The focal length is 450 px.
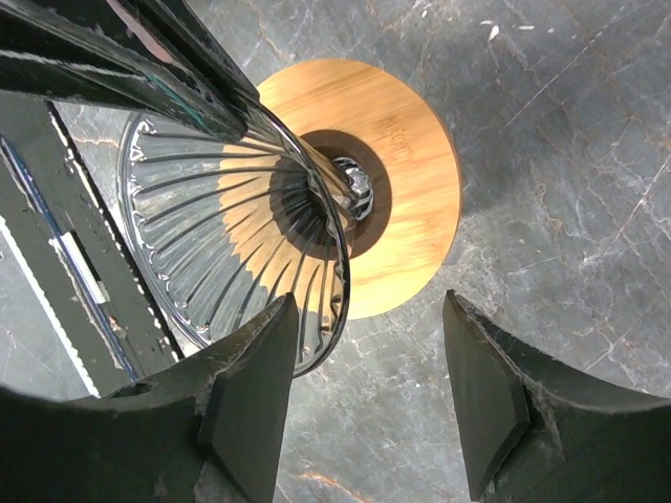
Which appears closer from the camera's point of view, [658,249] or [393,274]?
[393,274]

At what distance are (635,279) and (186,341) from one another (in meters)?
0.35

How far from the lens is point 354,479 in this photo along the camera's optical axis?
14.54 inches

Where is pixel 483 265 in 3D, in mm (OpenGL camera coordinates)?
(96, -9, -284)

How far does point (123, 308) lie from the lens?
42.4 centimetres

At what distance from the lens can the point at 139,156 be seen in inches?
7.00

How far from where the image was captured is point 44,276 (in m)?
0.45

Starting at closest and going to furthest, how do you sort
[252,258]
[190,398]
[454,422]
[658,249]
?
1. [190,398]
2. [252,258]
3. [658,249]
4. [454,422]

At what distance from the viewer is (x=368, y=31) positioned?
0.28 metres

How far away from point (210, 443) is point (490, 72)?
25.2 centimetres

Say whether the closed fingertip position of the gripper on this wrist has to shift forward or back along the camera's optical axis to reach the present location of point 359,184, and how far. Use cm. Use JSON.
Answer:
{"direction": "forward", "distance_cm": 5.7}

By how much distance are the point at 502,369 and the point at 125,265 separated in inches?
15.35

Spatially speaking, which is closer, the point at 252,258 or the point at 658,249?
the point at 252,258

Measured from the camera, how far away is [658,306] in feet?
0.81

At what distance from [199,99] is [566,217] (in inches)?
8.55

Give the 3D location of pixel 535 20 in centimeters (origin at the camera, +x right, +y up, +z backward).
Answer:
(11.0, 12.7, -23.9)

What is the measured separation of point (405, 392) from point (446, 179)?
0.643 ft

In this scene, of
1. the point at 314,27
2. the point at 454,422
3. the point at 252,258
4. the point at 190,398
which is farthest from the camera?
the point at 454,422

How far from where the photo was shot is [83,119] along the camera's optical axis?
387 mm

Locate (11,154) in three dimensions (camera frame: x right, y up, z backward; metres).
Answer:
(-0.284, 0.085, -0.424)

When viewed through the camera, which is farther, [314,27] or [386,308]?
[314,27]

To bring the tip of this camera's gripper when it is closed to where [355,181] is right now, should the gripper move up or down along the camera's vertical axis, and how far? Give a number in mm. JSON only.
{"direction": "up", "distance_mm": 49}

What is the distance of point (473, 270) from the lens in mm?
287

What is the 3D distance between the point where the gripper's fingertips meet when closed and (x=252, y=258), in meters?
0.07

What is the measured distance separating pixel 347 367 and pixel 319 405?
0.149 ft

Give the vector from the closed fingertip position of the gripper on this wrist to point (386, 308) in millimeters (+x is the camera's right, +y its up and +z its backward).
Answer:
(13, -10, -63)

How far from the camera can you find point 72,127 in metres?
0.39
